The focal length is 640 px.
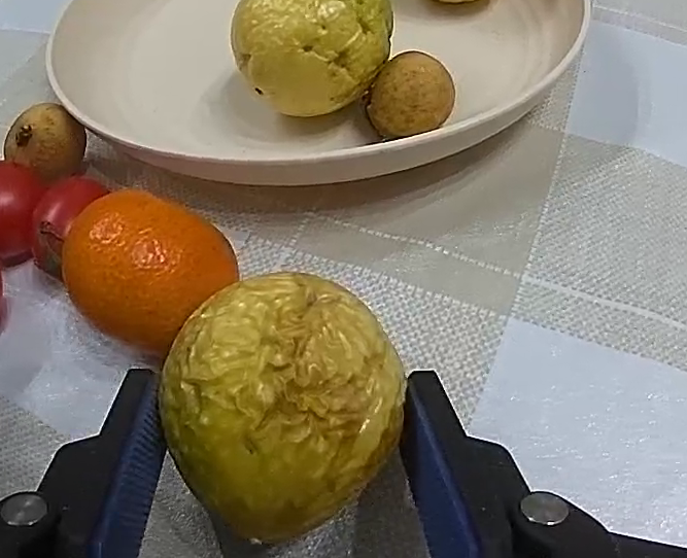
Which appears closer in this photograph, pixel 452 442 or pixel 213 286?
pixel 452 442

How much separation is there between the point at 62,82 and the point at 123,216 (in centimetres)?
9.3

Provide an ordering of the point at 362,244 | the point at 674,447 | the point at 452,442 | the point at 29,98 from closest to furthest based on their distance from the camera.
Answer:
the point at 452,442, the point at 674,447, the point at 362,244, the point at 29,98

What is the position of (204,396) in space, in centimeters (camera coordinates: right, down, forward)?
(-2.3, 2.0, 10.2)

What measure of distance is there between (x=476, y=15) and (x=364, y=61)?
8.7 cm

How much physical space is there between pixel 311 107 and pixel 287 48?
0.021 meters

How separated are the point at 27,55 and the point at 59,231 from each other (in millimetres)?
152

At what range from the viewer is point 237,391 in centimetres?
10.0

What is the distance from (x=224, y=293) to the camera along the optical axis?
116mm

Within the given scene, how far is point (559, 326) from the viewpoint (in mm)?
156

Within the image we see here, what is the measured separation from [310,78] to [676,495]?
14.8 cm

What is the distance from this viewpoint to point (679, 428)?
0.135 metres

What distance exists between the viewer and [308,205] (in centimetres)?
18.6

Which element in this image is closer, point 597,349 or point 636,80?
point 597,349

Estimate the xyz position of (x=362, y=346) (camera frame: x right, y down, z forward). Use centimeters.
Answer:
(0.3, 1.2, 11.0)

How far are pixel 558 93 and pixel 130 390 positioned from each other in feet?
0.581

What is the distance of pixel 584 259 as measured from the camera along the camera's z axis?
167 mm

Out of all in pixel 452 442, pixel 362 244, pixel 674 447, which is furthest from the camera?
pixel 362 244

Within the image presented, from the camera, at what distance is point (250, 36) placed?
0.174 meters

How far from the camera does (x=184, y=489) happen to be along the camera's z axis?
0.137 metres

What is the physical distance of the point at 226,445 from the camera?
0.324 feet

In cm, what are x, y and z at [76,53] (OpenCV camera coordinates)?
(-10.0, -8.5, 21.3)

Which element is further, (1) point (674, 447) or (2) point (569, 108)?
(2) point (569, 108)
